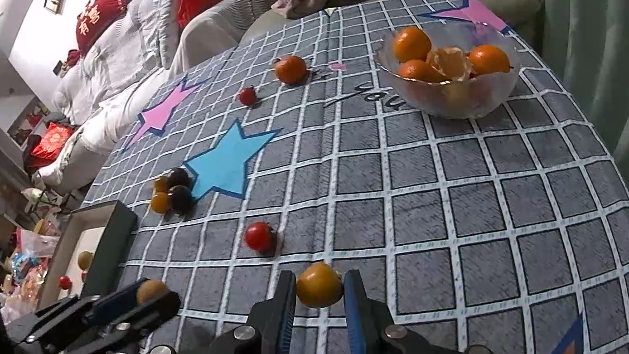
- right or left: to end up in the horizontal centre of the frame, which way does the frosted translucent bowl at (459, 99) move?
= left
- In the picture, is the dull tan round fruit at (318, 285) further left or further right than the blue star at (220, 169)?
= right
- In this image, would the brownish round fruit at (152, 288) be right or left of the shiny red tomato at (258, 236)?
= left
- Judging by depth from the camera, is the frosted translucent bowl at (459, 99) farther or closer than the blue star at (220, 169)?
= closer
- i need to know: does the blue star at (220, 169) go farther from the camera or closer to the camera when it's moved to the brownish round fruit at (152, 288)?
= closer
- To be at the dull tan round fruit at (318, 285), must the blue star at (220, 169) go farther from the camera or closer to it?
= closer
